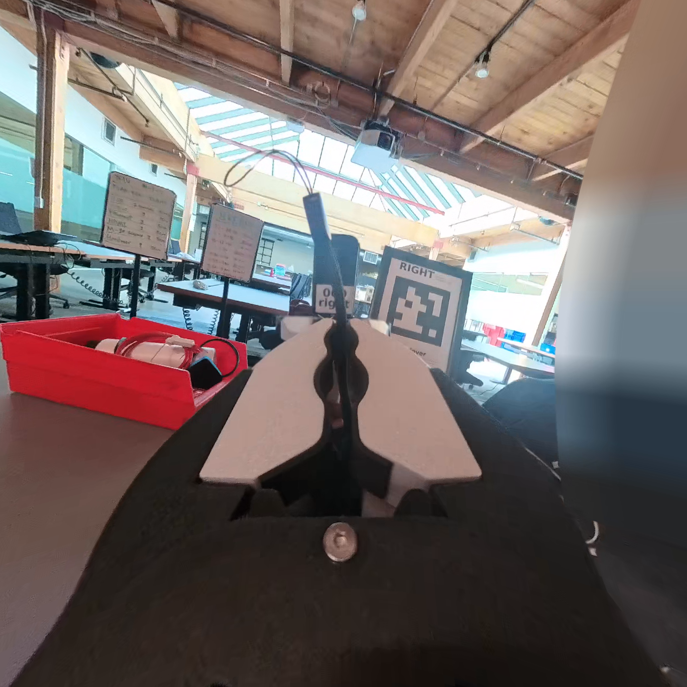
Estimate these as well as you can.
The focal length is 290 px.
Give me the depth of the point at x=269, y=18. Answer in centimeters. 301.3
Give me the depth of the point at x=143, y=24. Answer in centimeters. 329.6
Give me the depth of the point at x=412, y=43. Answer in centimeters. 275.6
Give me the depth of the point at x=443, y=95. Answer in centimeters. 344.4
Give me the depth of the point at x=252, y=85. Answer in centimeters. 349.2
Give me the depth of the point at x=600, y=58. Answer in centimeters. 229.4
